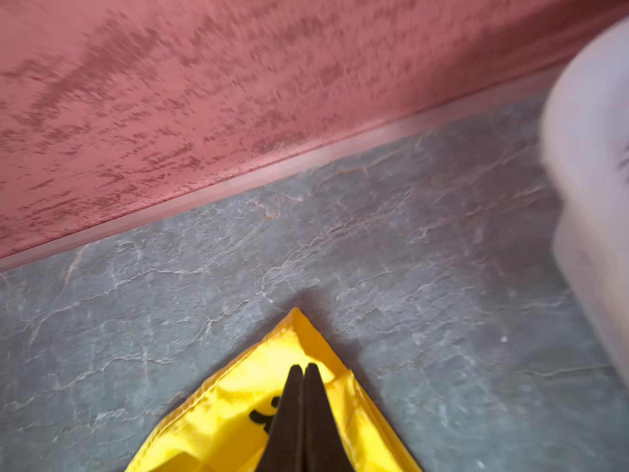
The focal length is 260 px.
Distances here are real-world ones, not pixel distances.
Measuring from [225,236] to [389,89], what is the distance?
17.7 cm

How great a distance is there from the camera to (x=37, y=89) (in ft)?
0.50

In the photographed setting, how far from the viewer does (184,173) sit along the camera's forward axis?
0.847 ft

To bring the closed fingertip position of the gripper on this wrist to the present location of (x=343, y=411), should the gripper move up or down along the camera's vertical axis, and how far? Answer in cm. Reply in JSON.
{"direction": "down", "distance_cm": 4.8}

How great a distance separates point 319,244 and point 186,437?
0.16 m

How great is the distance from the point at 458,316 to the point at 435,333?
0.02 m

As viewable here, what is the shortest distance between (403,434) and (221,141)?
0.776 ft

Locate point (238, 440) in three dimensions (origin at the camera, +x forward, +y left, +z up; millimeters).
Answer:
(179, 52, -129)

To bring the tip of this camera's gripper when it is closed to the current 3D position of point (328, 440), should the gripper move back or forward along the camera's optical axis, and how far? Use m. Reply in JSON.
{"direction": "back", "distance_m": 0.032}

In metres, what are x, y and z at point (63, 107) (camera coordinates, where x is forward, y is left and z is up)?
(0.168, 0.171, 0.082)

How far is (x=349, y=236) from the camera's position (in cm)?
20.3

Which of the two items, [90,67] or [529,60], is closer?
[90,67]

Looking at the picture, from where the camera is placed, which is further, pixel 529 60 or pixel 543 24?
pixel 529 60

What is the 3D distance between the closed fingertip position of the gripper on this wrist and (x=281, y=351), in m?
0.08

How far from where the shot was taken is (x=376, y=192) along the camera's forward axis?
20.6 cm

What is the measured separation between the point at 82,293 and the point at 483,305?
366 mm

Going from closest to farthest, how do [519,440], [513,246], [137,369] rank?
1. [519,440]
2. [513,246]
3. [137,369]

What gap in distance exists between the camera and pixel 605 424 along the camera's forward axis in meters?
0.14

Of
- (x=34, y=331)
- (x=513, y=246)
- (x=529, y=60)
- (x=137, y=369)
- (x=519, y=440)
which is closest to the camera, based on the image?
(x=519, y=440)

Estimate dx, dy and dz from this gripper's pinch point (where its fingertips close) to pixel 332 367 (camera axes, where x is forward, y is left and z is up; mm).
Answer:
(71, -17, -27)

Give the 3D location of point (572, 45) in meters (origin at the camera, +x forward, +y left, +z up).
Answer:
(0.192, -0.179, 0.125)

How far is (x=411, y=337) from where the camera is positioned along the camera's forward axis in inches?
6.79

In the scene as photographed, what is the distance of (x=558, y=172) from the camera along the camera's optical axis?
80 millimetres

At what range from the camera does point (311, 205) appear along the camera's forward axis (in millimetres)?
219

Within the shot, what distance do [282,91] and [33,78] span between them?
0.15m

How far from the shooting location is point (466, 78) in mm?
205

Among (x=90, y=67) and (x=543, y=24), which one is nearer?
(x=90, y=67)
